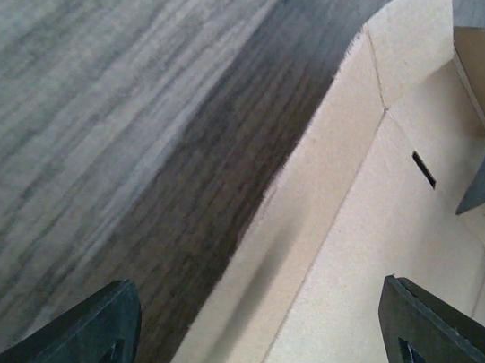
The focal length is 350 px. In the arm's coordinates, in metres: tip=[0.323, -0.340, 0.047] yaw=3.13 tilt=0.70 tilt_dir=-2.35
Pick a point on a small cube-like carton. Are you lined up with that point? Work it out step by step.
Small cube-like carton: at (359, 209)
Spot straight below the gripper: (208, 273)
Offset right in the picture ~ 0.078 m
Offset up in the picture ~ 0.020 m
Picture right, in the arm's axes = (cos(yaw), sin(yaw)) = (cos(3.13), sin(3.13)) = (-1.000, 0.012)
Picture up, in the arm's axes = (-sin(yaw), cos(yaw)) = (-0.012, -1.000)
Move = offset right * picture right + offset up * picture up = 0.078 * (-1.000, 0.012) + 0.020 * (-0.012, -1.000) = (-0.078, -0.019) m
Target = tip + move = (0.323, -0.340) + (-0.078, -0.019) = (0.245, -0.359) m
Length of the move = sqrt((-0.078)**2 + (-0.019)**2) = 0.080 m
Lined up (within 0.02 m)? 0.080 >= 0.02, so no
